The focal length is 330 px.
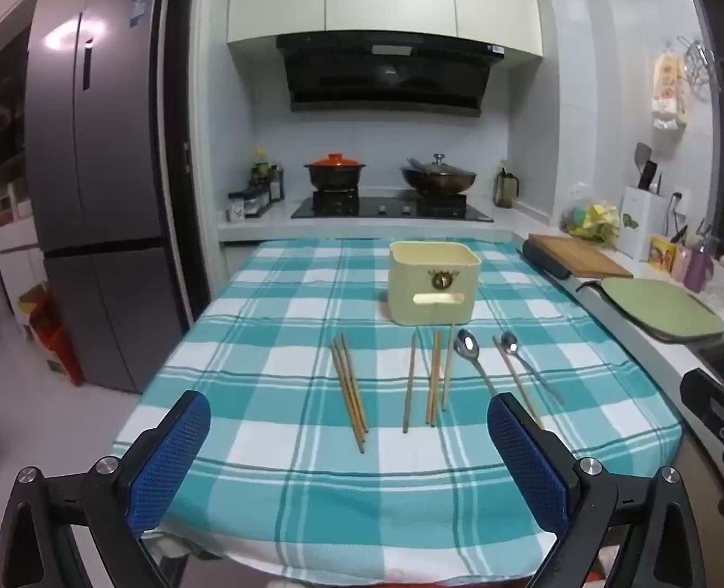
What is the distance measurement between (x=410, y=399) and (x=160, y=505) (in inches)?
15.72

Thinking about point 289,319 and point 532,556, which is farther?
point 289,319

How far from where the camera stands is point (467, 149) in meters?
1.49

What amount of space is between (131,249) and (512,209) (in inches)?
65.21

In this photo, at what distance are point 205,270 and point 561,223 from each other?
1.36 m

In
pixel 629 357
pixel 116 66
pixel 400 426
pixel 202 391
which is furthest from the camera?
pixel 116 66

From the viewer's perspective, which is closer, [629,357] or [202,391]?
[202,391]

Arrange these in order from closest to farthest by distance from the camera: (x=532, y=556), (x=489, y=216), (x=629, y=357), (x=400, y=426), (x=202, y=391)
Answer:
1. (x=532, y=556)
2. (x=400, y=426)
3. (x=202, y=391)
4. (x=629, y=357)
5. (x=489, y=216)

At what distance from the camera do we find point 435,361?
51.0cm

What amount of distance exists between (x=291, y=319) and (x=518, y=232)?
0.84 meters

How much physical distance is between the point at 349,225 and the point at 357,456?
0.83 meters

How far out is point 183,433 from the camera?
0.278 ft

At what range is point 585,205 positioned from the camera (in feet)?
3.20

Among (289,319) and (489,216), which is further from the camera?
(489,216)

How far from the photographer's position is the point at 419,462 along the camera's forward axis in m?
0.34

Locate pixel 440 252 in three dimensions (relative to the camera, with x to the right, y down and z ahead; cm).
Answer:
(16.4, -8.7, 67.6)

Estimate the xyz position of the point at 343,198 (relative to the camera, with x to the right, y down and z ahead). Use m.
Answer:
(-0.071, -0.383, 1.291)

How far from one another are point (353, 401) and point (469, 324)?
0.30 m

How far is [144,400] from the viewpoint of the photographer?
398 millimetres

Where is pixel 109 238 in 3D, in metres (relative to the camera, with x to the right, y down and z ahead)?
(-0.966, -0.220, 0.997)

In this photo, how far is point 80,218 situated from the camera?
3.137ft

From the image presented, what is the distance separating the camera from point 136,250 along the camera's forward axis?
1020 millimetres

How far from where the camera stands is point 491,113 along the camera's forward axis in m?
1.40
